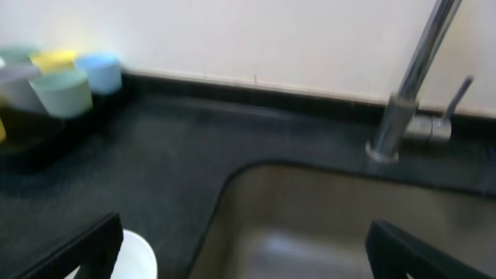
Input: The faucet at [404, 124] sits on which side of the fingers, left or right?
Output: Right
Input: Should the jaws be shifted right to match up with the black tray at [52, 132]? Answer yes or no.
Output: No
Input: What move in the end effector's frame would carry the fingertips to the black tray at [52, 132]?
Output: 27.0 centimeters left; 7.8 centimeters down; 23.0 centimeters forward
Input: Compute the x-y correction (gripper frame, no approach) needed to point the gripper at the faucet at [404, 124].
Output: 20.7 centimeters right; 6.6 centimeters down
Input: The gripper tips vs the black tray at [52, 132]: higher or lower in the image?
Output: Lower
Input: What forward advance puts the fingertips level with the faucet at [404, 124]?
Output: 24.1 centimeters
